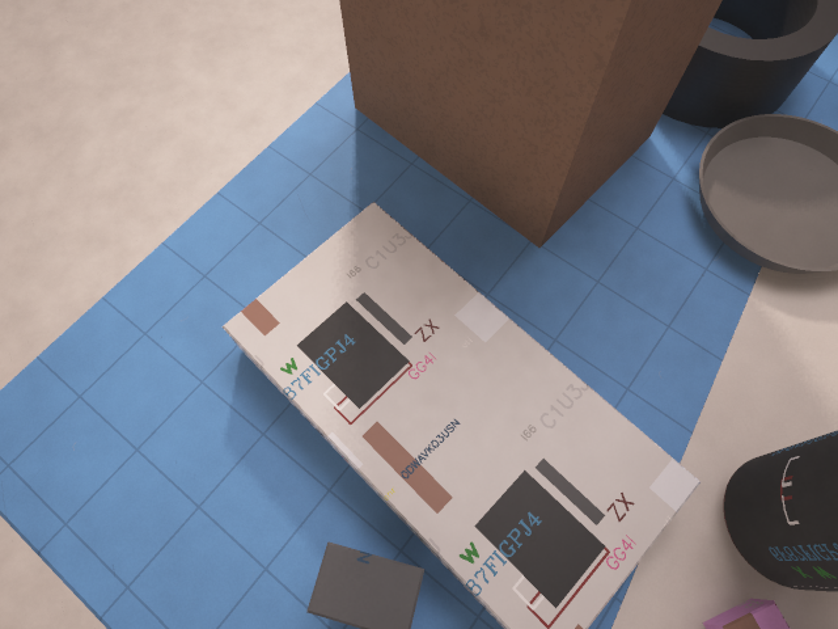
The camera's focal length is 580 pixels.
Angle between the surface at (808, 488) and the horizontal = 90 deg
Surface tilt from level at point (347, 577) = 0 deg
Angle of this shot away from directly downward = 24 deg
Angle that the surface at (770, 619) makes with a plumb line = 90 deg
